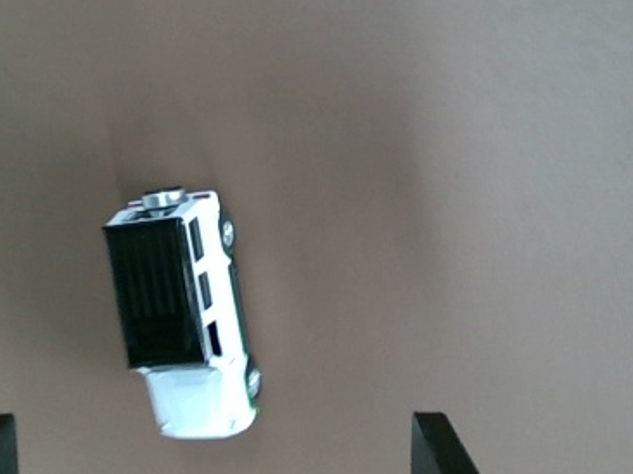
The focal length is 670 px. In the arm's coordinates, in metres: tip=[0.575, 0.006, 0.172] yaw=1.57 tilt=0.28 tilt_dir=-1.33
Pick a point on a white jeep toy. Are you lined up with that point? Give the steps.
White jeep toy: at (170, 241)
Where the gripper would land: (333, 240)
Gap right in the image ≈ -0.067 m
Gap up in the image ≈ 0.010 m
Image right, in the arm's axes = (cos(yaw), sin(yaw)) = (cos(1.57), sin(1.57)) = (0.001, 1.000)
Image up, in the arm's axes = (-sin(yaw), cos(yaw)) = (-1.000, 0.001)
Move = gap right × image right + gap up × image up = -0.067 × (0.001, 1.000) + 0.010 × (-1.000, 0.001) = (-0.010, -0.067) m
Target = tip + move = (0.575, 0.006) + (-0.010, -0.067) = (0.565, -0.061) m
Distance to move = √((-0.010)² + (-0.067)²) = 0.068 m
Lined up (within 0.02 m)? 0.068 ≥ 0.02, so no
